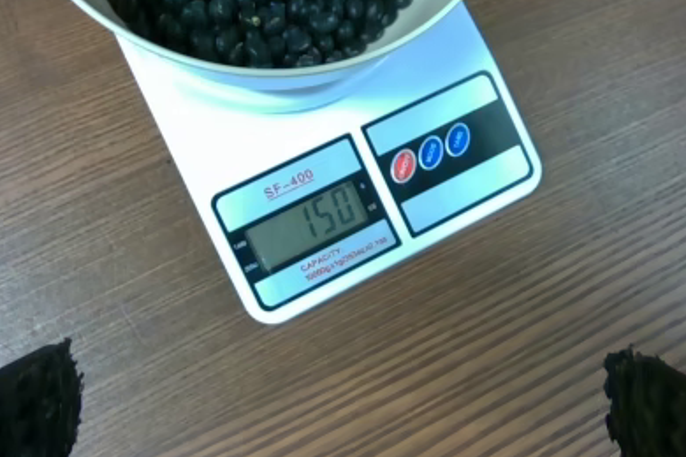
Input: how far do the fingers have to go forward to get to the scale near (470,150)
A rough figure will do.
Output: The scale near (470,150): 0.18 meters.
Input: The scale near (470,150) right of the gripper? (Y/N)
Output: Y.
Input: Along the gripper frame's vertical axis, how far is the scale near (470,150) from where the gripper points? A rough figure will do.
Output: Go 0.03 meters down.
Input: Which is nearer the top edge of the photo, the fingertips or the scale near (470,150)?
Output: The scale near (470,150) is closer to the top edge than the fingertips.
